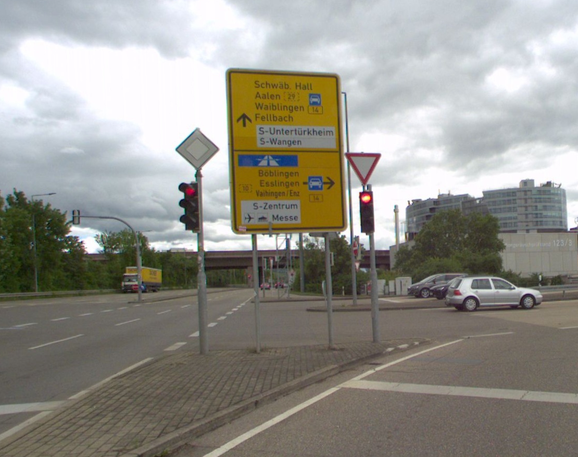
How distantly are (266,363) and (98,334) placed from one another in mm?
9607

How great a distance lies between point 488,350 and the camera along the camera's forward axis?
30.5 ft

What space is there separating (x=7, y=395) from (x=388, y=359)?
5.57 metres

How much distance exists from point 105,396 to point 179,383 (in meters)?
0.84

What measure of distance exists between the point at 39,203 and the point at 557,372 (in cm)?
6404

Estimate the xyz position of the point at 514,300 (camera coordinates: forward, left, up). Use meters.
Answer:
(19.25, -9.31, -2.88)

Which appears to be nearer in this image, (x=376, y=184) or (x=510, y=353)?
(x=510, y=353)

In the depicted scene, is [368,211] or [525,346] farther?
[368,211]

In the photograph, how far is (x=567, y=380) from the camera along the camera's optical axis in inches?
242

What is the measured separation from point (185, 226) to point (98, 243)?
273 ft

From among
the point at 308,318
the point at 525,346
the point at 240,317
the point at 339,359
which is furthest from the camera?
the point at 240,317

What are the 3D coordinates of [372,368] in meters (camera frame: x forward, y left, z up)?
(8.06, -1.38, -2.24)

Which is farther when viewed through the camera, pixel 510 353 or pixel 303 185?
pixel 303 185

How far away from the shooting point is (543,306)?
20.3m

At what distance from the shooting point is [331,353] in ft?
31.0

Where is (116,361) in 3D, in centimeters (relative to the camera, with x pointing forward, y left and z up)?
(1079, 315, -257)

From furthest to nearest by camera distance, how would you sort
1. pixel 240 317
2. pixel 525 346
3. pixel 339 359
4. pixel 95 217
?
pixel 95 217 > pixel 240 317 > pixel 525 346 > pixel 339 359

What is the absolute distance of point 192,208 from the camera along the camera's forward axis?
1043 cm

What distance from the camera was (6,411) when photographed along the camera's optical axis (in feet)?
22.6

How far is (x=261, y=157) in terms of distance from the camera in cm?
1071

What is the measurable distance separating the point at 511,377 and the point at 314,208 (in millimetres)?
5353

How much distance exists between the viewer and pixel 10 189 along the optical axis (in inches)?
2433

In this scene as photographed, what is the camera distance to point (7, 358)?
1210cm
